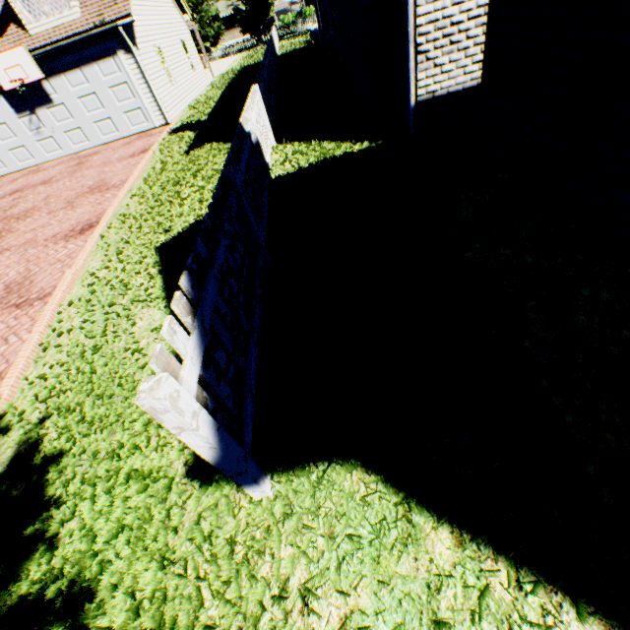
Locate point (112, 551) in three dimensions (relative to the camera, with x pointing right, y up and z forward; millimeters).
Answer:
(-1643, -1923, 2559)

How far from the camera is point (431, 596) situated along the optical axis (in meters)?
1.73

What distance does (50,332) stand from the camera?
5.38 meters

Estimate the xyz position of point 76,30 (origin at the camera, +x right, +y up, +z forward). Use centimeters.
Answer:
(-887, 1059, 1171)

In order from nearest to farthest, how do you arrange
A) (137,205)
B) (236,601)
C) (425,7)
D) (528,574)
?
(528,574) < (236,601) < (425,7) < (137,205)

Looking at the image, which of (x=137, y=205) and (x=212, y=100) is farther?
(x=212, y=100)

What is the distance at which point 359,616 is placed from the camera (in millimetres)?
1864

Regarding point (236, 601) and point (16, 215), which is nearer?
point (236, 601)

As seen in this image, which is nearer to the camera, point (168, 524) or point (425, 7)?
point (168, 524)

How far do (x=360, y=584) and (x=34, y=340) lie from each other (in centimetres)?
594

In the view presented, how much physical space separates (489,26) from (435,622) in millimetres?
4917

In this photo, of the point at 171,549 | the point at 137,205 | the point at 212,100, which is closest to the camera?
the point at 171,549

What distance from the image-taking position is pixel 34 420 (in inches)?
167

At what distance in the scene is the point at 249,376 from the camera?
2598 millimetres

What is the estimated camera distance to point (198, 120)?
1258 cm

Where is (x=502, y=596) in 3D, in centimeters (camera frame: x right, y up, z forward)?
(100, -150, 168)

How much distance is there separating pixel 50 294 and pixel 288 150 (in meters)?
5.91

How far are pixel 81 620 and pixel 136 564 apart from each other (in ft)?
1.90

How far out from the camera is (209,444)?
1665 mm

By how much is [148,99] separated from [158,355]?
53.9 feet

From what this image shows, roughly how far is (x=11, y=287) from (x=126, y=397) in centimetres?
492

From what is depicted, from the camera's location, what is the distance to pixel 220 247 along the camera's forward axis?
2572 mm

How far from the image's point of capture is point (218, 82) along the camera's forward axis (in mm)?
21031
